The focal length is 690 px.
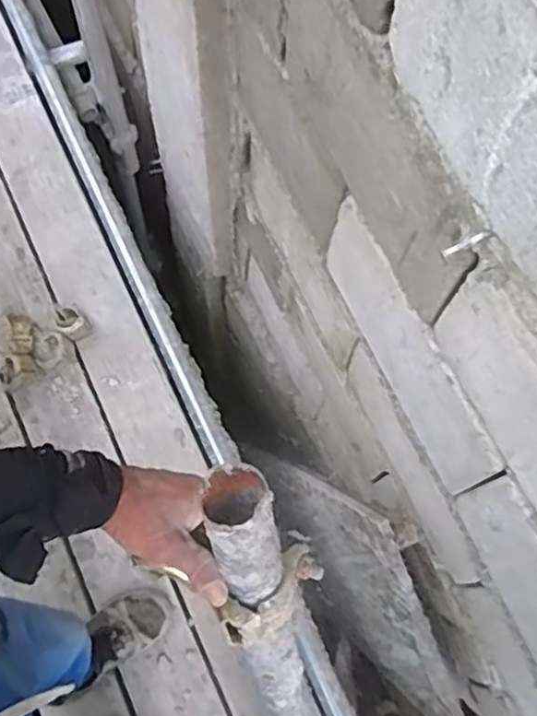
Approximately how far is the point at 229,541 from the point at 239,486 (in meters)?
0.05

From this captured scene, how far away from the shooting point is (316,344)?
138.3 cm

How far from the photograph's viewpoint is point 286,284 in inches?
54.48

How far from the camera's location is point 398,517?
1.17m

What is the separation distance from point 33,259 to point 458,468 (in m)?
1.02

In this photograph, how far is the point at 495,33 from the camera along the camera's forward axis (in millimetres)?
510

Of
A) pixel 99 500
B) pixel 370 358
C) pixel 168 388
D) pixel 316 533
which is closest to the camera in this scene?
pixel 99 500

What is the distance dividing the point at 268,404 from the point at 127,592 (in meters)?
0.80

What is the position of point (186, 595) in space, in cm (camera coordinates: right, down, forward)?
(-15.6, 45.6, 129.1)

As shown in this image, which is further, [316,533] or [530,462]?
[316,533]

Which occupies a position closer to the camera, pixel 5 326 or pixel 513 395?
pixel 513 395

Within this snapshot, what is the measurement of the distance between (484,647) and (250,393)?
3.589ft

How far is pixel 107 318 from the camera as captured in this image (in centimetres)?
145.1

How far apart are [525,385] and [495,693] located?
744 mm

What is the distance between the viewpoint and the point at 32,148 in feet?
5.14

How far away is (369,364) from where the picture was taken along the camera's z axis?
3.528ft

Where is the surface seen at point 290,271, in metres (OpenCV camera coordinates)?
(0.039, -0.161, 1.307)

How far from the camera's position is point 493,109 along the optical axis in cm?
54.7

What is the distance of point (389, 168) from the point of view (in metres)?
0.75

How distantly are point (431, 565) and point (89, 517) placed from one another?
0.86m

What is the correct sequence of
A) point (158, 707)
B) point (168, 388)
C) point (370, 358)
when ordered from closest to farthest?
point (370, 358) < point (158, 707) < point (168, 388)

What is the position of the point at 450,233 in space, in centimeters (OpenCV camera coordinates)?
(17.4, -11.9, 68.1)

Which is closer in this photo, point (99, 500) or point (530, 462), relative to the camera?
point (99, 500)
